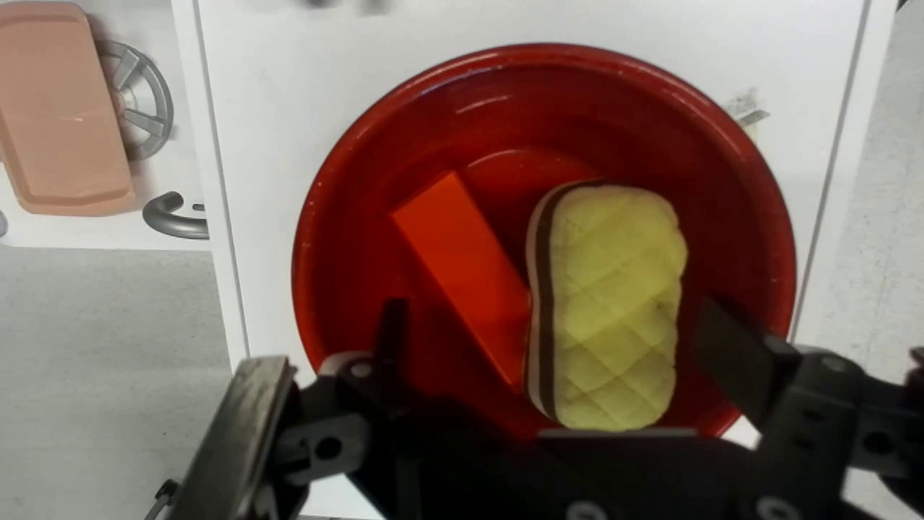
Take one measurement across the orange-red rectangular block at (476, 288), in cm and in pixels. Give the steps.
Actual span ~ 2.8 cm
Edge pixels: (452, 305), (512, 265)
Apparent span = sqrt((512 - 452)**2 + (305 - 265)**2) = 72 px
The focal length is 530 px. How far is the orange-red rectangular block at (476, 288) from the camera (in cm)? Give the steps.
Depth = focal length * actual span / apparent span = 530 * 2.8 / 72 = 20.6 cm
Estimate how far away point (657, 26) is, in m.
0.190
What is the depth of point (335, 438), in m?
0.114
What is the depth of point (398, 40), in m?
0.201
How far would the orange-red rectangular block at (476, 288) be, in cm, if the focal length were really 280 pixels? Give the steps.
Depth = focal length * actual span / apparent span = 280 * 2.8 / 72 = 10.9 cm
